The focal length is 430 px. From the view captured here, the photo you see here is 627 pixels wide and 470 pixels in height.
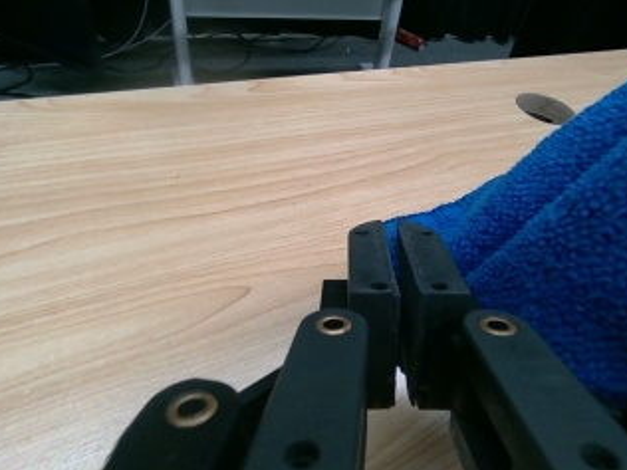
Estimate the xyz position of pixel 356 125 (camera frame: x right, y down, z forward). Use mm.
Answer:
(28, -71, 279)

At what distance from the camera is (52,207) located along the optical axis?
0.671 ft

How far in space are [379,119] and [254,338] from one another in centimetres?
18.1

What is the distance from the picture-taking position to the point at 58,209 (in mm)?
204

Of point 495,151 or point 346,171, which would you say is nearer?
point 346,171

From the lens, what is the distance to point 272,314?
0.573ft

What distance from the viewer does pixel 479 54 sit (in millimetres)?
2150

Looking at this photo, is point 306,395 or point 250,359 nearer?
point 306,395

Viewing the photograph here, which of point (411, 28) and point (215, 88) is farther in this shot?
point (411, 28)

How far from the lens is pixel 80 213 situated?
204mm

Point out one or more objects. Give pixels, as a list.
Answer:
- cloth (622, 242)

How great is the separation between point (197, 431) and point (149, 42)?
6.203 feet

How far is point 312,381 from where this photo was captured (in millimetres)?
58

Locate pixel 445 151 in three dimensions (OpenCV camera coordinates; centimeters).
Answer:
(8.5, -5.3, 26.9)

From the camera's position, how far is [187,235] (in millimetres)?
200

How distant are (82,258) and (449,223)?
148mm

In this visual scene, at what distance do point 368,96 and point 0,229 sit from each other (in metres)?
0.23

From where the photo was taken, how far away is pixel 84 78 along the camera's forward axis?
1484 mm
